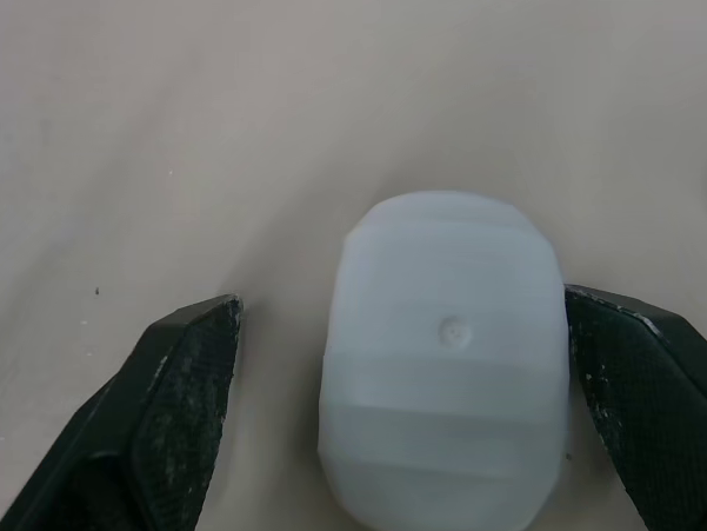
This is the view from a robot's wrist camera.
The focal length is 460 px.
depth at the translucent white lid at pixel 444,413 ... 7.2 centimetres
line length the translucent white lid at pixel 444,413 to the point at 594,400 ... 3.3 centimetres
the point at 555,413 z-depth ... 7.4 centimetres
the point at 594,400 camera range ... 8.4 centimetres
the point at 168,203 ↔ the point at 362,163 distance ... 4.7 centimetres
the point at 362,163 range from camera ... 11.2 centimetres
